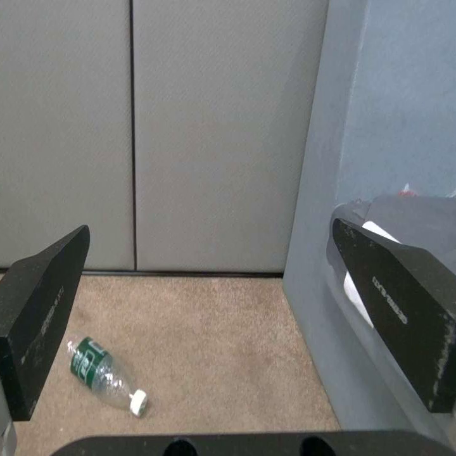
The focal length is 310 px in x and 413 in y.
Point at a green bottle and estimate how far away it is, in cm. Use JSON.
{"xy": [104, 375], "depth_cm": 55.4}
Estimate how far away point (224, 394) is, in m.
0.595
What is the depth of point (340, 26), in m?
0.572
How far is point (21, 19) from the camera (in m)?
0.602
